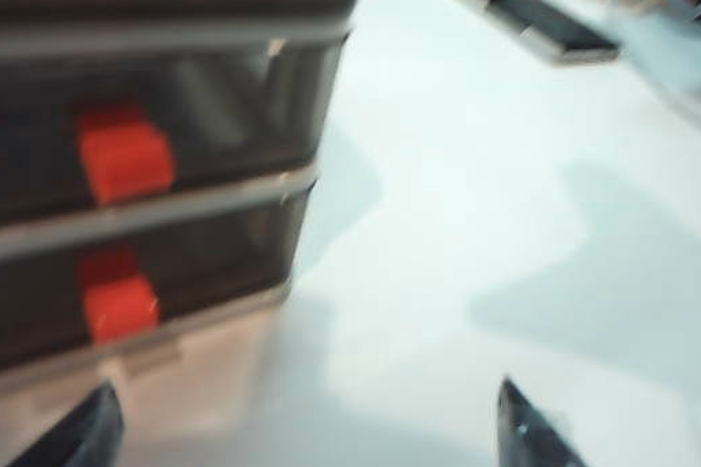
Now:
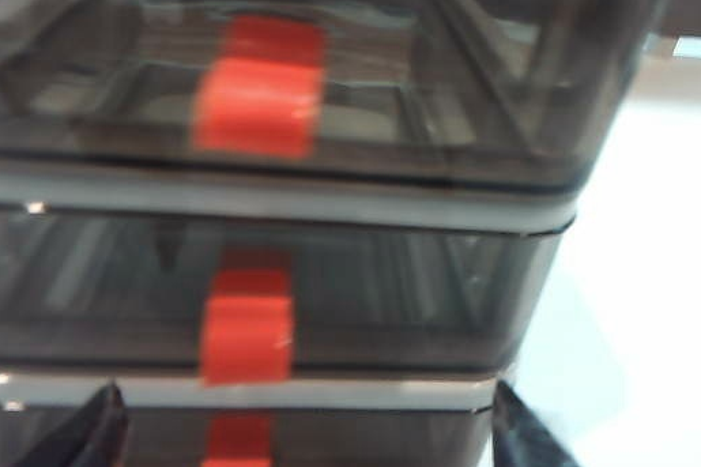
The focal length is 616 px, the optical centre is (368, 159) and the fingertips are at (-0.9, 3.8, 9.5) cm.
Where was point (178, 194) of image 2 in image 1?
[53, 38]
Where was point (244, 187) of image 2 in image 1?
[110, 25]
